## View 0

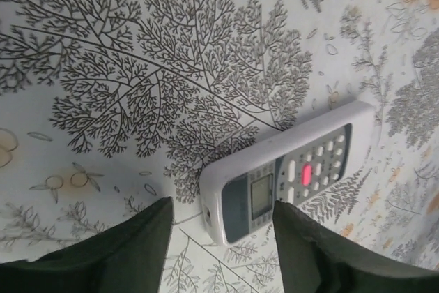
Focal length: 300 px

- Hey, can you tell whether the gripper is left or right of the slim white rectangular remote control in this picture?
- left
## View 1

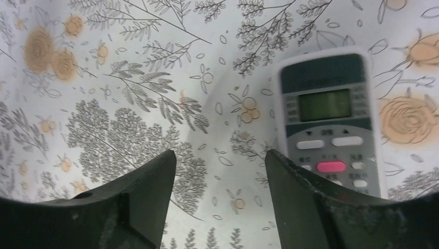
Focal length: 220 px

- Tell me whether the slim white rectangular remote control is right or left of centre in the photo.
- right
